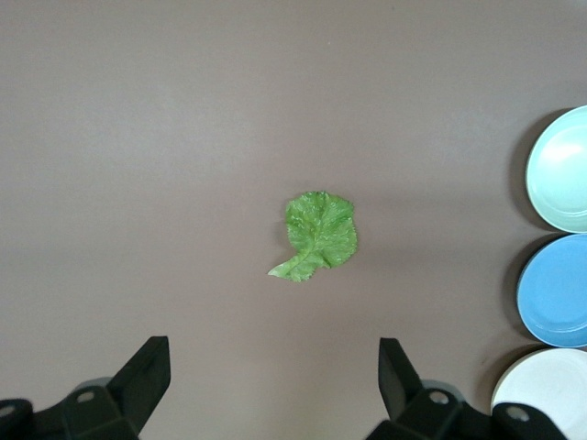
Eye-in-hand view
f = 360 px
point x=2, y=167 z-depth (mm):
547
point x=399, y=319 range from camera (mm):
606
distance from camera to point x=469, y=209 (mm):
576
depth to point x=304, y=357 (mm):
614
